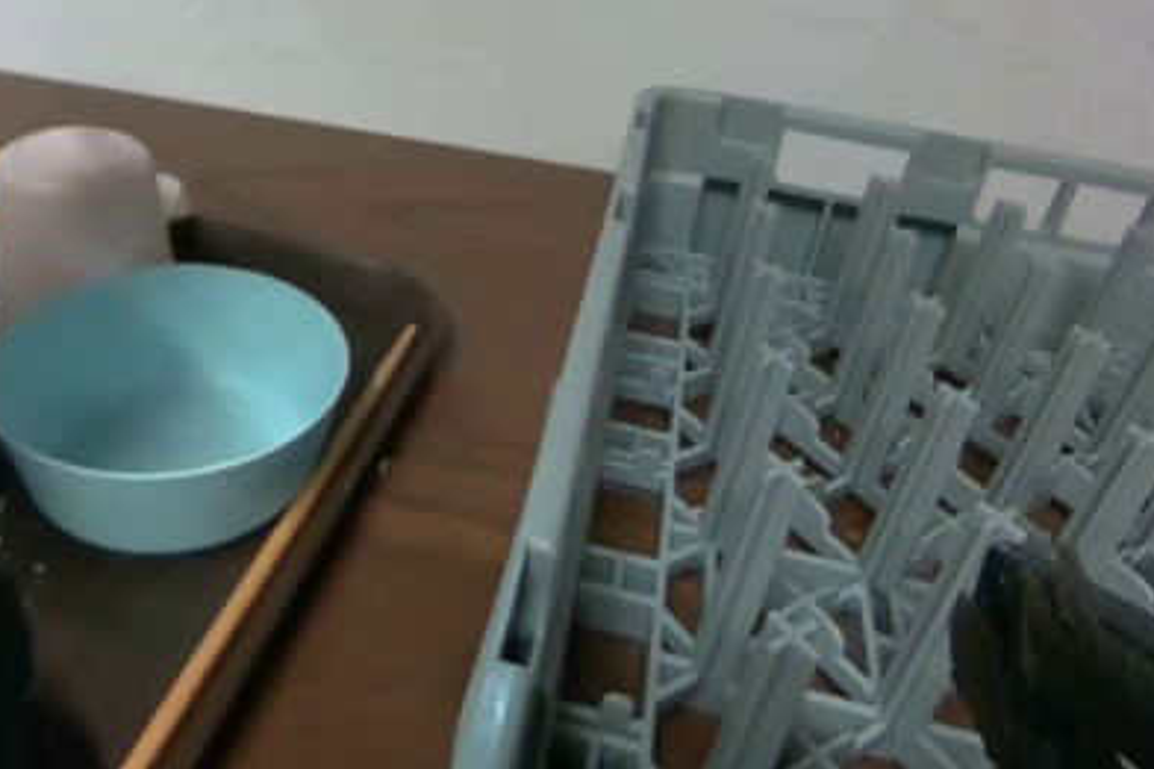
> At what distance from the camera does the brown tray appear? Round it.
28 cm
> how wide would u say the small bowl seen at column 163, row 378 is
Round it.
11 cm
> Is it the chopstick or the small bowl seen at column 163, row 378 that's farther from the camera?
The small bowl
